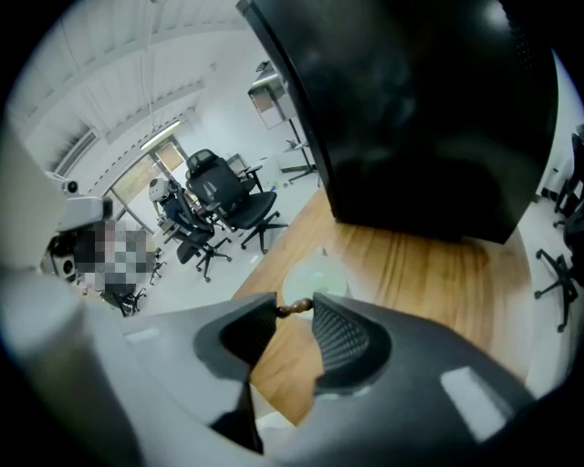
How far off is pixel [281, 138] from whoever took this picture, in feet? Number only.

7.4

Guess how far pixel [221, 131] is from the lens. (in feet) Number only.

9.6

Compared to pixel [281, 303], how much farther from the lens is pixel [228, 223], in feet? Number only.

3.2

Calculate the distance from pixel [221, 131] to pixel [281, 138]. (in feet) Number only.

6.7

am i right that pixel [283, 202] is further from camera than pixel [255, 141]
Answer yes or no.

no

i need the depth for pixel [335, 261]
(in feet) Number only.

0.5

